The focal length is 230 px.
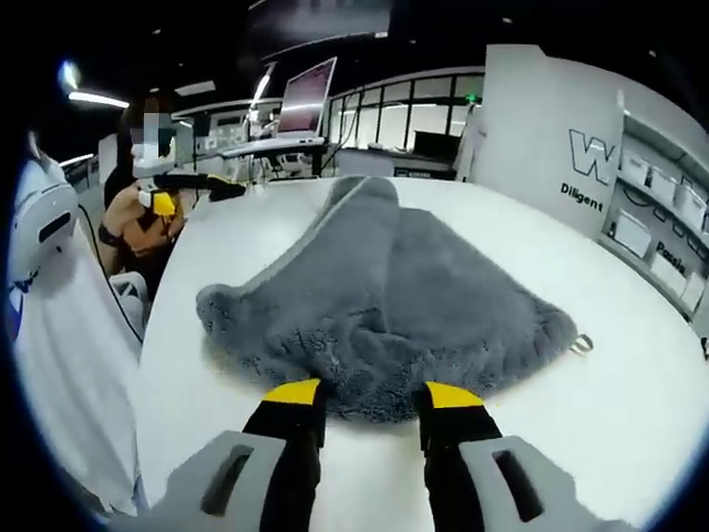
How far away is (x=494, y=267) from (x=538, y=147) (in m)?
2.636

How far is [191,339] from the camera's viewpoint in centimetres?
14.4

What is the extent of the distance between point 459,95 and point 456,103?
15.9cm

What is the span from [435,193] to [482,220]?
22.8cm

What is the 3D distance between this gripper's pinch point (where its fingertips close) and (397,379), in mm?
8

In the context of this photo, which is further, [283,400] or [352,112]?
[352,112]

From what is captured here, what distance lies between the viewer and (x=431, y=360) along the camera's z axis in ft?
0.448

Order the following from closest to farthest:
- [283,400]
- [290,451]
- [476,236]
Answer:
[290,451]
[283,400]
[476,236]

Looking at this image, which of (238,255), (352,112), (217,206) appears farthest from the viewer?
(352,112)

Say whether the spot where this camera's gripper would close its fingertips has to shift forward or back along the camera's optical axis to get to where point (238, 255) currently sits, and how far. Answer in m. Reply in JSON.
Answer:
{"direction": "forward", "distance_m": 0.134}

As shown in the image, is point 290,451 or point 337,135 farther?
point 337,135

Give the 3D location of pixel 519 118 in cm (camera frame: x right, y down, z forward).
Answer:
(168.4, -175.9, 175.6)

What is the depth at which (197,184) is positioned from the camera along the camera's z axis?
352 mm

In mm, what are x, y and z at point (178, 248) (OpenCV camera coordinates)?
(-281, -40, 264)

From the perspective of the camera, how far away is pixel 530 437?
0.323 ft

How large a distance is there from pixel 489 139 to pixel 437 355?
9.599 feet

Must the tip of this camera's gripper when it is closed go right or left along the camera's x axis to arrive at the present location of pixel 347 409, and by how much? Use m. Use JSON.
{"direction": "left", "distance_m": 0.022}

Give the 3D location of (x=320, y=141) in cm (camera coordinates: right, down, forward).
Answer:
(-12.3, -35.2, 53.2)

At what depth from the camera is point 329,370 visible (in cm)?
12.6

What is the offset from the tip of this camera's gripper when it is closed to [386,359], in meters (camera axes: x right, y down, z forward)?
(0.000, -0.006, 0.005)

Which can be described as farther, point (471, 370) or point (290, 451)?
point (471, 370)

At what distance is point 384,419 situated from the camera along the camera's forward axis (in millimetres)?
117

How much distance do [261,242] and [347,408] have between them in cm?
25.4

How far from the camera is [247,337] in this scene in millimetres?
147

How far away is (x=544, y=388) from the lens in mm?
130

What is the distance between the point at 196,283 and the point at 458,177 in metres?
2.774

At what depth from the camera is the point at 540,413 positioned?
0.112 m
